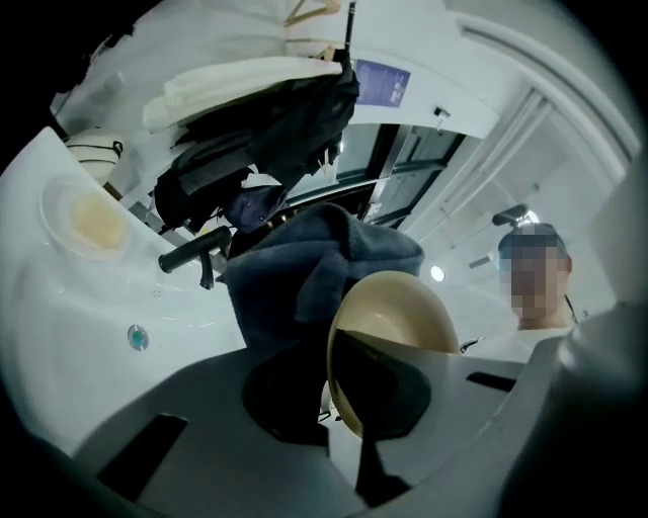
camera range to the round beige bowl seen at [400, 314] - 13.3 centimetres.
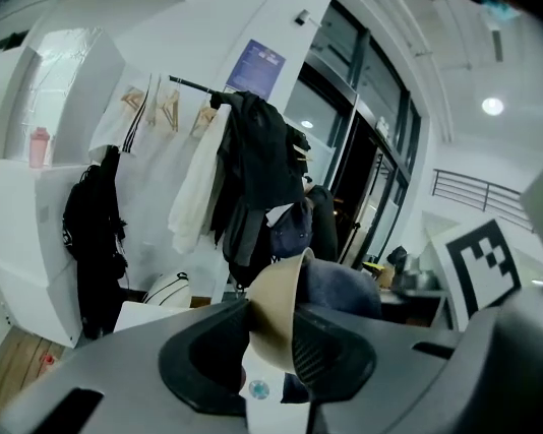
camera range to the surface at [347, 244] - 245.6 centimetres.
